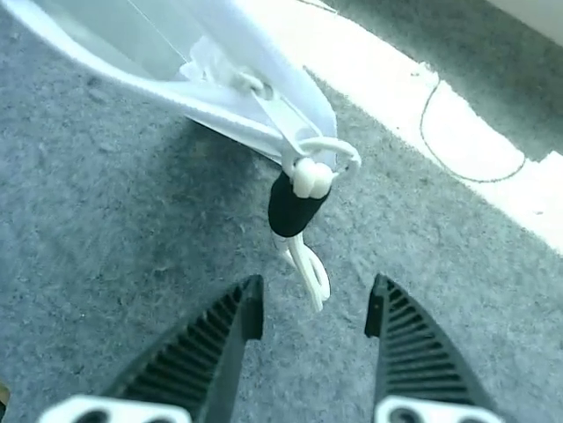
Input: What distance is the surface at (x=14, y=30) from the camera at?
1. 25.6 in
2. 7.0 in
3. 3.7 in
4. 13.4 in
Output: 4
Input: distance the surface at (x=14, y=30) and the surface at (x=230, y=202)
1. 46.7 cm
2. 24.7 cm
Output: 2
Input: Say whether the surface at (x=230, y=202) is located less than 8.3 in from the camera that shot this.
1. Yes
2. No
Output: 2
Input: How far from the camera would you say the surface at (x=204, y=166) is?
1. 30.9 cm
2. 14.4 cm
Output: 1
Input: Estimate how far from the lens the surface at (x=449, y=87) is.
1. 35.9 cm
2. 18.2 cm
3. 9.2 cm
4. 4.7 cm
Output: 1
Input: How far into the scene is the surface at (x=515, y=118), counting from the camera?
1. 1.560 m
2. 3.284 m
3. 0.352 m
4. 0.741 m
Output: 3
